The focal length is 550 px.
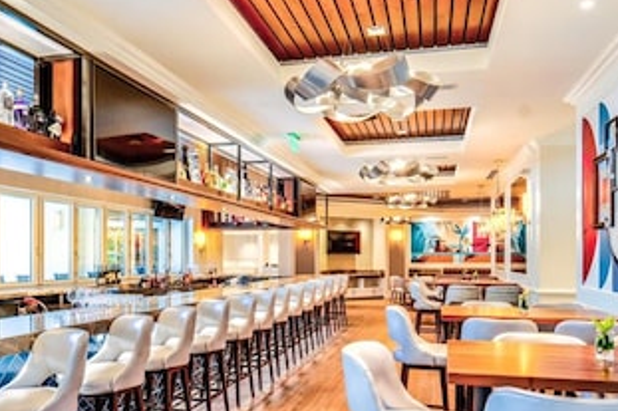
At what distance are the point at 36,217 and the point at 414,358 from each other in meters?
5.95

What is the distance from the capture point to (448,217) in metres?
17.0

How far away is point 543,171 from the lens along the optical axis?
7.30 metres

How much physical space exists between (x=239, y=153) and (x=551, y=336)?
4.71 metres

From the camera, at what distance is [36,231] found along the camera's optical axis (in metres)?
7.68

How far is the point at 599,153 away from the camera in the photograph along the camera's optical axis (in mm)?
4755

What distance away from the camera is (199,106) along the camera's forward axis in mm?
5517

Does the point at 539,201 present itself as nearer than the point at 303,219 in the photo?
Yes

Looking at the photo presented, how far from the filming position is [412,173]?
8076mm

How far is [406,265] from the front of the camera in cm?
1809

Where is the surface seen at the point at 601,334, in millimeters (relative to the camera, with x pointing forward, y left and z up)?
(2361, -1259, -566)

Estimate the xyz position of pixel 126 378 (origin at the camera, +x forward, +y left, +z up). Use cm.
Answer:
(316, 108, -103)

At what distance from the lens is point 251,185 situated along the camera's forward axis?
25.8ft

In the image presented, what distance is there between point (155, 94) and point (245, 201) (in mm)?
2562

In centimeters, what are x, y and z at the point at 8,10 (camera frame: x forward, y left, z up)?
(320, 171, 109)

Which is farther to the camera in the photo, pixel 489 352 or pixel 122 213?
pixel 122 213

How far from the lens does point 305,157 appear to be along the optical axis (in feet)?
30.6

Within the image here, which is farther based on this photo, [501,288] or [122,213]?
[122,213]

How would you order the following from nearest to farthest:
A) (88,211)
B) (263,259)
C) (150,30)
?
1. (150,30)
2. (88,211)
3. (263,259)

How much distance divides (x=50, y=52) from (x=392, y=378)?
313 centimetres

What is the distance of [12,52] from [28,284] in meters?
4.75

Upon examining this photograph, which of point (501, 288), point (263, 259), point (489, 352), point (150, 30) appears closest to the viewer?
point (489, 352)

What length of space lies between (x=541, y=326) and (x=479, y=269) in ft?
37.9
